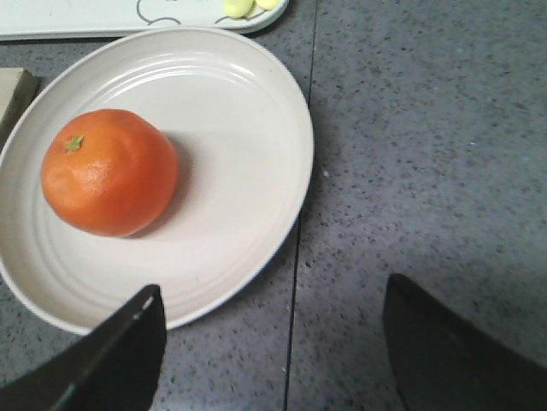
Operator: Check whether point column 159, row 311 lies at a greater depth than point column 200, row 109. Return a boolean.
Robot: False
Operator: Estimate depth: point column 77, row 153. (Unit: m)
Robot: 0.214 m
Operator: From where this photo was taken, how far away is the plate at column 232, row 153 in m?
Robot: 0.263 m
